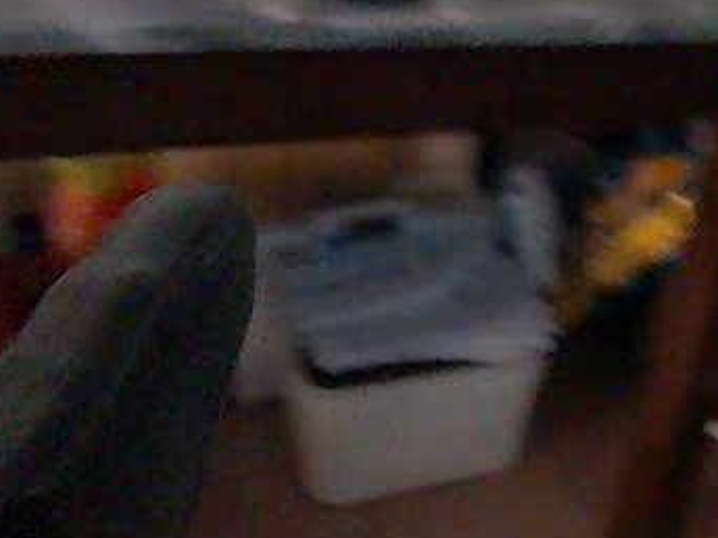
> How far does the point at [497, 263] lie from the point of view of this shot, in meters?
1.134 meters
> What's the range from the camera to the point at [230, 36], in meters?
0.508 meters
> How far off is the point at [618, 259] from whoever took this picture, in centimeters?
112.2 centimeters
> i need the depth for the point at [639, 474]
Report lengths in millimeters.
953 millimeters
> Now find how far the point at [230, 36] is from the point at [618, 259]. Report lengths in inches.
29.9 inches
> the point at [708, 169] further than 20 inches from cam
yes
